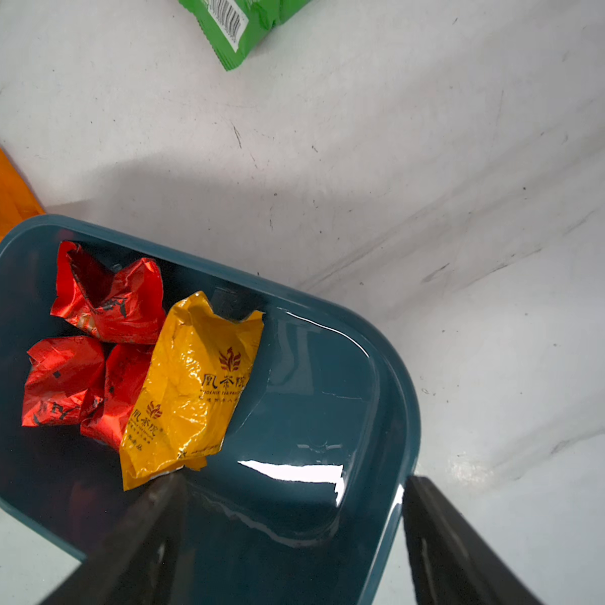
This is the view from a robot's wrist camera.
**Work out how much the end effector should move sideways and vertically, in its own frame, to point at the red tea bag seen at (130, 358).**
Left by 10.9 centimeters, down by 4.0 centimeters.

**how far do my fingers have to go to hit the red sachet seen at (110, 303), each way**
Left by 10.7 centimeters, up by 0.2 centimeters, forward by 10.7 centimeters.

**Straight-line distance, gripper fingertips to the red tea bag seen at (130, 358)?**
16.5 centimeters.

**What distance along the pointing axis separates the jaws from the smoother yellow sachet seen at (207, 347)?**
8.2 centimeters.

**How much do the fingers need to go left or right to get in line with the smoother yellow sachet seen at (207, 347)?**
Left by 4.7 centimeters.

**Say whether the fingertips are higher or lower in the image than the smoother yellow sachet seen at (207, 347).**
Lower.

